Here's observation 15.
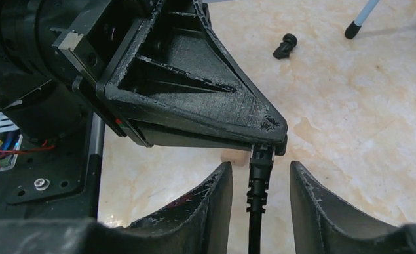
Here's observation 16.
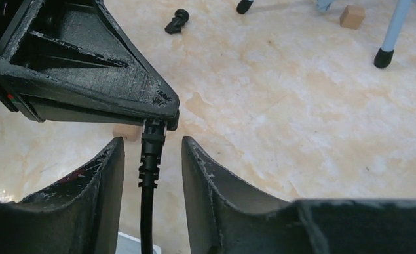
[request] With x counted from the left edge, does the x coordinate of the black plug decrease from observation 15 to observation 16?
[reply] yes
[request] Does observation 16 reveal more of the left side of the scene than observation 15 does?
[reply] no
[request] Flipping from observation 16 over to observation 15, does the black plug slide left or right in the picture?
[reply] right
